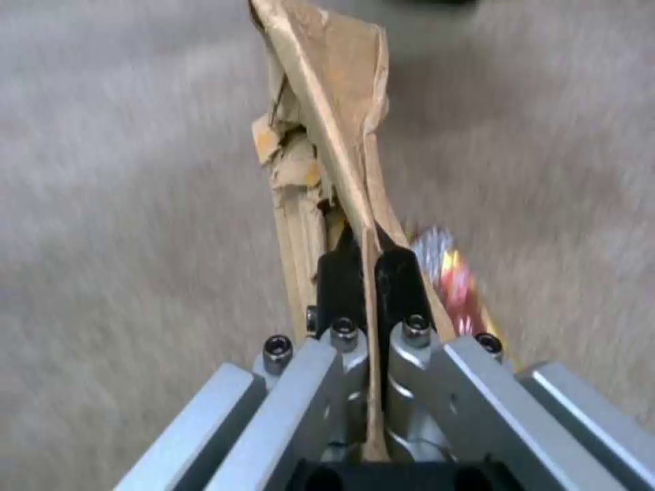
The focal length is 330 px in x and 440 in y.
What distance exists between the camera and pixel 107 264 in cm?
26.6

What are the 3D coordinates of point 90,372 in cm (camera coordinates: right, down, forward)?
(-16.1, 6.4, 22.5)

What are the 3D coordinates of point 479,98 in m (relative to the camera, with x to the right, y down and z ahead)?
(0.163, -0.119, 0.354)

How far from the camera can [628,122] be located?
329 mm

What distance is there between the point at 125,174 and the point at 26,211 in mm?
84

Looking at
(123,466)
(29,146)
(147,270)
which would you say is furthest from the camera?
(29,146)

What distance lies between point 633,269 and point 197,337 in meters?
0.33

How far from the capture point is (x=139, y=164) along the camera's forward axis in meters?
0.32

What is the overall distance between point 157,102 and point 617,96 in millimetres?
495

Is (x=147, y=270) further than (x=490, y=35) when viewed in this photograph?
No

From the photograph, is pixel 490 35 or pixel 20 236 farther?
pixel 490 35

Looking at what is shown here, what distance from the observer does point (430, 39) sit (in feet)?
1.36

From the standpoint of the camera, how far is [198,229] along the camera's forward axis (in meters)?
0.28

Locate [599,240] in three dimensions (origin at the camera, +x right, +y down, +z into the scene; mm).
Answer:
(217, -4, 263)

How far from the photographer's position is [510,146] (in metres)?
0.32

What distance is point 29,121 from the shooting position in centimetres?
35.8

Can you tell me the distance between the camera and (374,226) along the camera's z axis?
0.405 feet

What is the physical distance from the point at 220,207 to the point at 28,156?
21.3cm

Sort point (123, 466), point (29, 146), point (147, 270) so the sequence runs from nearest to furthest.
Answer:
1. point (123, 466)
2. point (147, 270)
3. point (29, 146)

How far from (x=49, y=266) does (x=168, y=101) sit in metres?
0.17

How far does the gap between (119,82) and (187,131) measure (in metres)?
0.12

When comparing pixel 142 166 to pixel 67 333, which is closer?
pixel 67 333

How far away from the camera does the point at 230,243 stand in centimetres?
27.3
